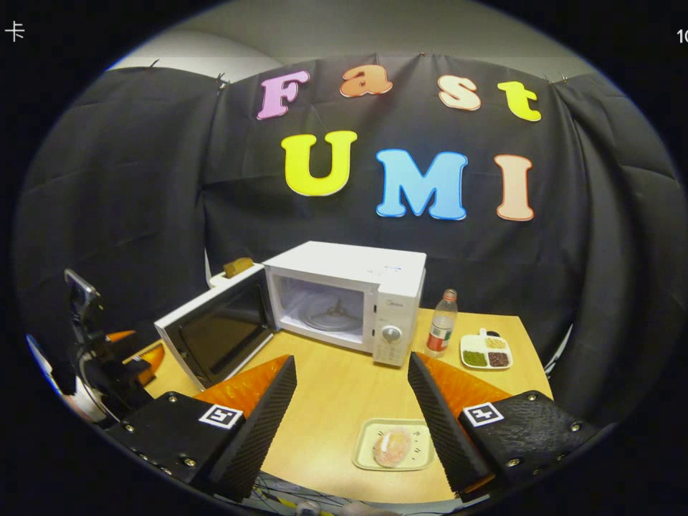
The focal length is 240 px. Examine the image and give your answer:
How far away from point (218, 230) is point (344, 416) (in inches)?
40.14

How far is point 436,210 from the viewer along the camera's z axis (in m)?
0.788

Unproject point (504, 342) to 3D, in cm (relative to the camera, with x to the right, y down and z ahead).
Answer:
(47.9, 28.5, 52.2)

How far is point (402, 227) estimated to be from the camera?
33.18 inches

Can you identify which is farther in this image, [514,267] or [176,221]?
[176,221]

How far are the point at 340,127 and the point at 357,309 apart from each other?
789 mm

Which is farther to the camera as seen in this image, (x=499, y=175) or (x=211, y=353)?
(x=499, y=175)

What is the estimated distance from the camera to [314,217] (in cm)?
93.0

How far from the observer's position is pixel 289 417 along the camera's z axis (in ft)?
1.184

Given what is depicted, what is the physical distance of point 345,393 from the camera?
1.441 feet

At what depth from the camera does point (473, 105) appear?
2.022ft

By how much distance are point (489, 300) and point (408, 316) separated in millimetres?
581

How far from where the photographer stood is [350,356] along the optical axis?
22.26 inches

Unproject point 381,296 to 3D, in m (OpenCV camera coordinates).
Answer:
(0.076, 0.088, 0.456)

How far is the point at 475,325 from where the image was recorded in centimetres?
65.9

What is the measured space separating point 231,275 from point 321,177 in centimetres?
54.6

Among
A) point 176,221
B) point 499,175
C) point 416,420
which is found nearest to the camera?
point 416,420

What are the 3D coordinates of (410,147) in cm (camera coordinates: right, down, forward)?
(24.6, -47.7, 75.0)

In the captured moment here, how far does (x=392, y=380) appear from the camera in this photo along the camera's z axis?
18.61 inches

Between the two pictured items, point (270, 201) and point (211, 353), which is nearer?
point (211, 353)

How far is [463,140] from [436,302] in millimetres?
744

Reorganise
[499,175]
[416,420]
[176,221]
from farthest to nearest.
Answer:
[176,221]
[499,175]
[416,420]

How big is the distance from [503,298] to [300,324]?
795 millimetres
